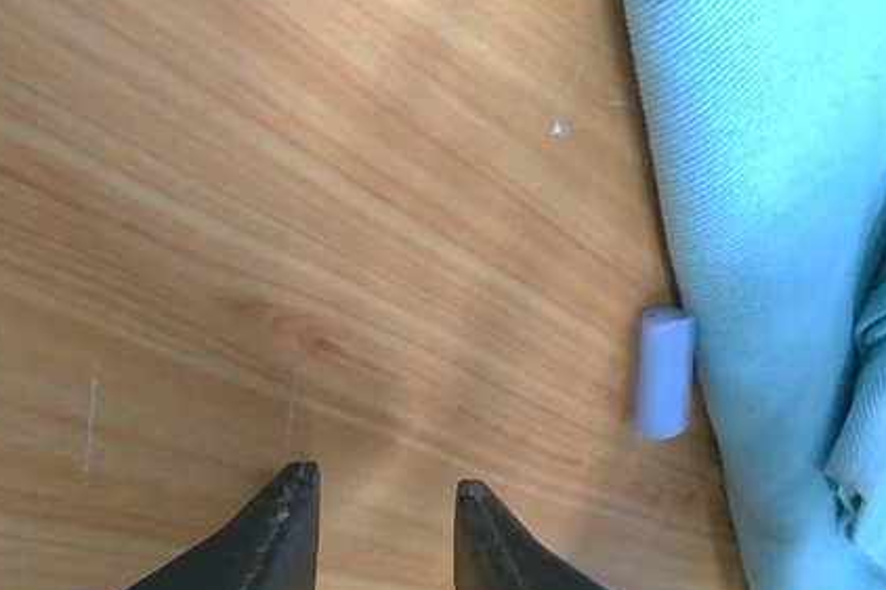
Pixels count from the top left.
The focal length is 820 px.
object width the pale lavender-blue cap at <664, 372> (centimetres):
1.4
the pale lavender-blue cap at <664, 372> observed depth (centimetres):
19.8
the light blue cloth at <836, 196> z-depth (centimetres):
18.7
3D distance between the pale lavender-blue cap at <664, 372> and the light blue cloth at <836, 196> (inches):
2.2
